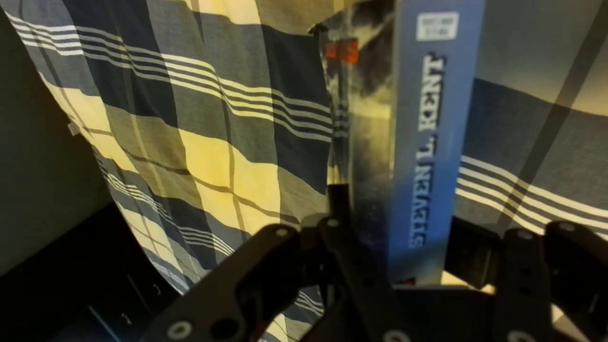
Q: How far off is the book seen at [429, 143] from whoever took this picture in cm? Round it. Write numbers in words.
A: nine centimetres
Q: Compute the norm of the vector from point [244, 175] to the book seen at [429, 143]. Answer in cm. Round it. Write numbers in words.
A: thirty-seven centimetres
Q: Give me the range from the camera to point [403, 326]. Answer in cm. Round it. Write numbers in words.
A: seven centimetres
Q: Tell me if point [451, 18] is beyond 20 centimetres from the camera. True or false?
A: false
